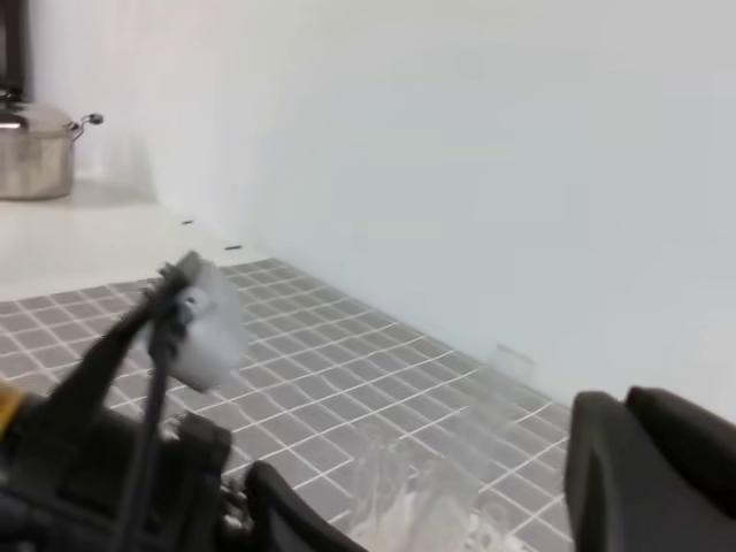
Distance to pixel 290,243 exceeds distance to pixel 436,87 by how much in inches? Tell me briefly.
=> Roughly 9.7 inches farther from the camera.
Tell me by how much the steel pot at 35,144 is farther from the camera than pixel 359,286. (in inches) Tell me briefly.
=> Something like 10.4 inches.
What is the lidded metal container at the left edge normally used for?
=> Cooking food
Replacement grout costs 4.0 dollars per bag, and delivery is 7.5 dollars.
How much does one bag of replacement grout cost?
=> 4.0 dollars
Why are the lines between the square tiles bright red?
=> The lines between the tiles are not red; they are white or pale.
Distance of the steel pot at 35,144 relative to pixel 283,86 in inches? Tell me briefly.
=> About 20.7 inches.
Say whether pixel 718,91 sits closer to the lens than pixel 160,160 does. Answer yes or no.
=> yes
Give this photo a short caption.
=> Robot gripper near grey tiles and a pot
